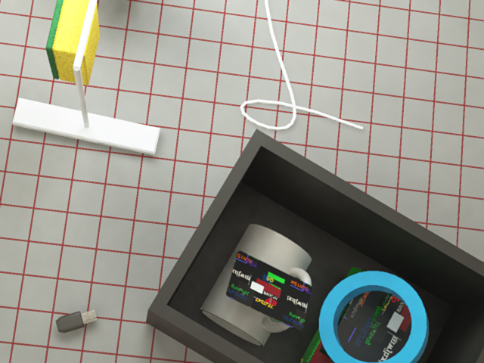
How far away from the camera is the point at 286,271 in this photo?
98.6 cm

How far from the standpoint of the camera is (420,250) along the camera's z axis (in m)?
0.945

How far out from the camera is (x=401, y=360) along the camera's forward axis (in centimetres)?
90.3

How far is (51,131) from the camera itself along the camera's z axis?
105.6 centimetres

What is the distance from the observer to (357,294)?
957 millimetres

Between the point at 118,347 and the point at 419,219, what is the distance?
1.205ft

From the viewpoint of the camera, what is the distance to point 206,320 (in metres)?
1.038

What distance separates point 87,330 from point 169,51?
12.96 inches

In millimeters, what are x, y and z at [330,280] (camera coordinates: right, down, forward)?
(99, 111, 1062)

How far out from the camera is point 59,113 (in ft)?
3.477

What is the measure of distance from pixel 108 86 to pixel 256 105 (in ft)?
0.559

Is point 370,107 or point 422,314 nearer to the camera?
point 422,314

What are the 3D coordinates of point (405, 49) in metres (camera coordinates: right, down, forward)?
(0.194, -0.157, 1.135)

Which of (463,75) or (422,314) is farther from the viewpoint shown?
(463,75)

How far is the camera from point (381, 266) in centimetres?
107.2

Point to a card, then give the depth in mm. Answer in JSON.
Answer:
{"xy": [269, 290], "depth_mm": 940}

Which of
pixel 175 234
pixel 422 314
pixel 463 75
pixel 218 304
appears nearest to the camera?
pixel 422 314

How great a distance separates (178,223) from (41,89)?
0.217 meters

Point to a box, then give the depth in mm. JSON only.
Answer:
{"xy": [376, 335], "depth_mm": 962}
